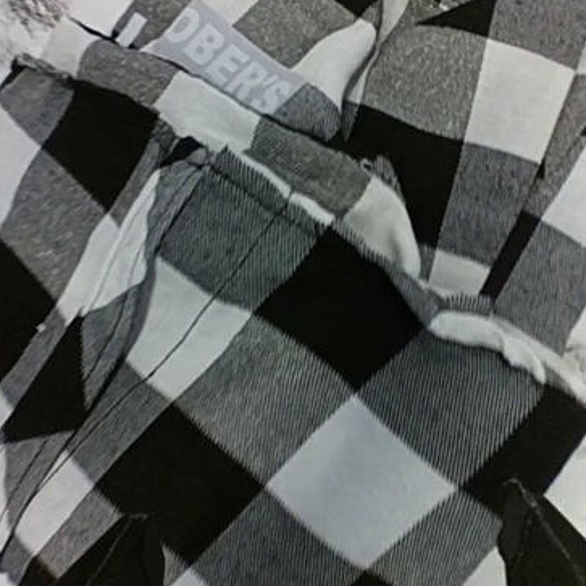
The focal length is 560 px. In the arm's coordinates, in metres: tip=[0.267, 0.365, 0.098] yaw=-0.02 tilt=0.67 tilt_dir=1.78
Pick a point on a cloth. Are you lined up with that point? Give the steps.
Cloth: pixel (344, 430)
Going straight down, the gripper lands at: (353, 484)
Offset right in the image ≈ -0.002 m
Offset up in the image ≈ 0.016 m
Image right, in the arm's axes = (cos(yaw), sin(yaw)) = (cos(-0.02), sin(-0.02)) = (1.000, -0.020)
Image up, in the arm's axes = (-sin(yaw), cos(yaw)) = (0.020, 1.000)
Move = offset right · image right + offset up · image up = -0.002 · (1.000, -0.020) + 0.016 · (0.020, 1.000) = (-0.002, 0.016) m
Goal = tip + move = (0.267, 0.365) + (-0.002, 0.016) = (0.265, 0.381) m
Length of the move = √((-0.002)² + 0.016²) = 0.016 m
Lined up (within 0.02 m)? 0.016 < 0.02, so yes
